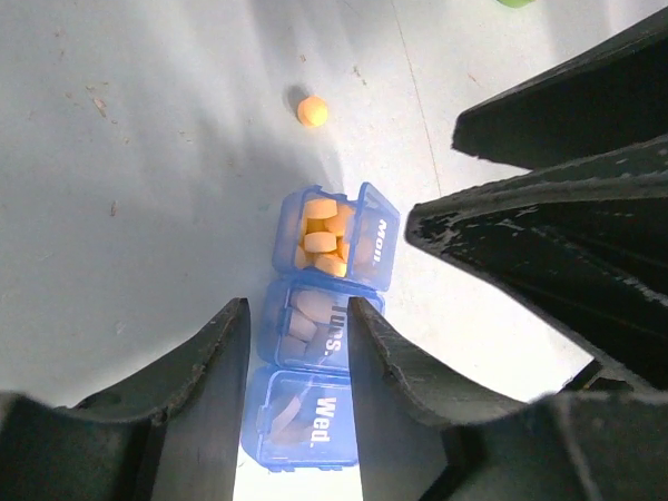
* **the pale table located at column 49, row 150–pixel column 399, row 134 distance (meters):** 0.131
* **the pill box located at column 305, row 434–pixel column 170, row 146 distance (meters):** 0.096
* **pixel column 379, row 317–pixel column 176, row 56 distance (meters):** 0.099
* **pixel column 508, row 51–pixel column 28, row 267 distance (meters):** 0.237
